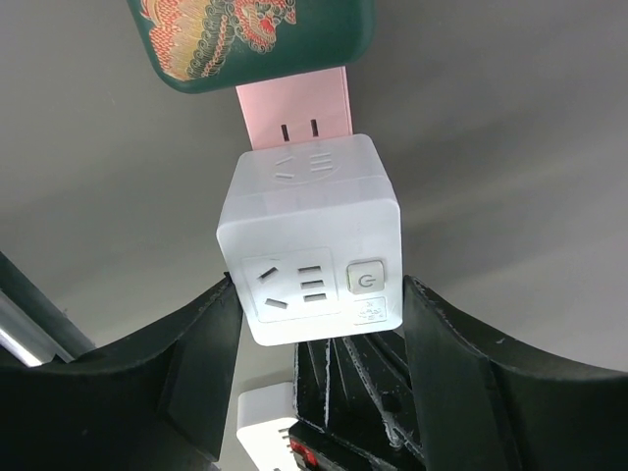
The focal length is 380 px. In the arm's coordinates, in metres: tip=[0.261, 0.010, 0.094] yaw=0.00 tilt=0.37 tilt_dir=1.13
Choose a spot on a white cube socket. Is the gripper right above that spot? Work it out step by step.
White cube socket: pixel (308, 233)
Spot straight below the gripper: (321, 285)
Error right in the image ~ -0.006 m
Error up in the image ~ 0.031 m
Image right, in the arm's axes = (cos(yaw), sin(yaw)) = (cos(0.00), sin(0.00)) = (1.000, 0.000)
Image up, in the arm's axes = (-sin(yaw), cos(yaw)) = (0.000, 1.000)
Move = error right * image right + error up * image up = -0.006 * (1.000, 0.000) + 0.031 * (0.000, 1.000) = (-0.006, 0.031) m
Goal = tip + move = (0.261, 0.010) + (-0.006, 0.031) = (0.255, 0.041) m
Distance to move = sqrt((-0.006)**2 + 0.031**2) = 0.032 m
Lined up (within 0.02 m)? 0.032 >= 0.02, so no
